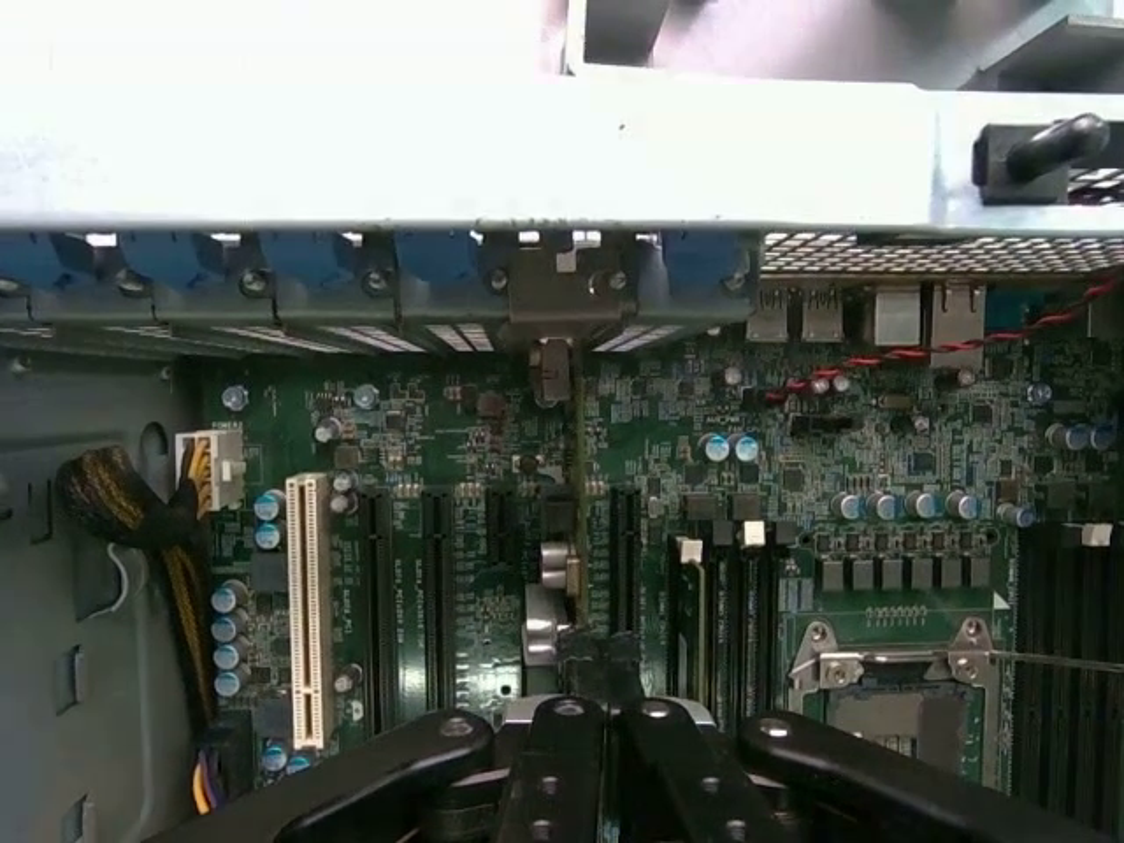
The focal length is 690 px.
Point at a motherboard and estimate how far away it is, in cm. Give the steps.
Location: (805, 552)
Opposite edges: (213, 553), (1019, 559)
Span in the image = sqrt((1019 - 213)^2 + (559 - 553)^2) = 806 px
True span ≈ 27.6 cm
Distance = focal length * true span / span in the image = 690 * 27.6 / 806 = 23.6 cm
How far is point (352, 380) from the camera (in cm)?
22.5
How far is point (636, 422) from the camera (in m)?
0.231
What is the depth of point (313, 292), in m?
0.116
